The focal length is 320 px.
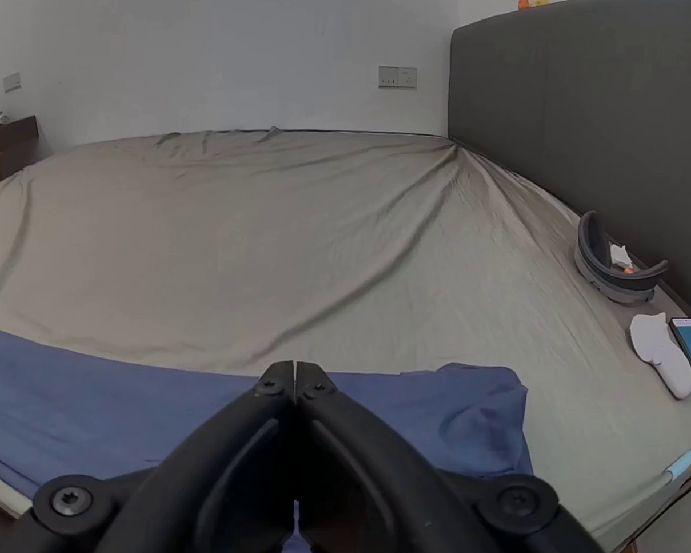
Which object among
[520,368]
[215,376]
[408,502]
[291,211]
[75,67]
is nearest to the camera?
[408,502]

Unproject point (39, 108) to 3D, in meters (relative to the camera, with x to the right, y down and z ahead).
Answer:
(-1.681, -0.882, 1.063)

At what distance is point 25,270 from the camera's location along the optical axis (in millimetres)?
359

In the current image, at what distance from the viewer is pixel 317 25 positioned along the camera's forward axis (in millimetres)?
1079

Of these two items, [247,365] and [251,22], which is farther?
[251,22]

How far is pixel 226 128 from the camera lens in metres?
1.30

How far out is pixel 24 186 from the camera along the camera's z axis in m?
0.70

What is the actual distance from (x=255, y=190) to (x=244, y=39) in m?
0.93

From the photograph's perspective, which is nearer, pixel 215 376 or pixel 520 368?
pixel 215 376

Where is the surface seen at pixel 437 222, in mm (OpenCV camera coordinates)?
(169, -94, 575)

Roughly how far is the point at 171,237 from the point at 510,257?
21.90 inches

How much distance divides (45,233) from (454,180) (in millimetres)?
959

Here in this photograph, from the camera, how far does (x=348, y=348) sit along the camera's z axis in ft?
1.07

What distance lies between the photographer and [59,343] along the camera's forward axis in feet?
0.88

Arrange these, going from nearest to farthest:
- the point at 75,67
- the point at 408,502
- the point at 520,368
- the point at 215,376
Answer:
the point at 408,502
the point at 215,376
the point at 520,368
the point at 75,67

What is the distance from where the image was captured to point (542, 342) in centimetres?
33.2

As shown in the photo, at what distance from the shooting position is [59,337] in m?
0.28

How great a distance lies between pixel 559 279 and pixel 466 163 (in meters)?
0.62

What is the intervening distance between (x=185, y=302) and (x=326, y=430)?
340 mm

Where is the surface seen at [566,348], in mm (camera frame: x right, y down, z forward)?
(257, 91, 323)

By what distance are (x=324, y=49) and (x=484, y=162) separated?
81.8cm

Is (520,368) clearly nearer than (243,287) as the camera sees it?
Yes

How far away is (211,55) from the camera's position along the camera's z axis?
1.10 m
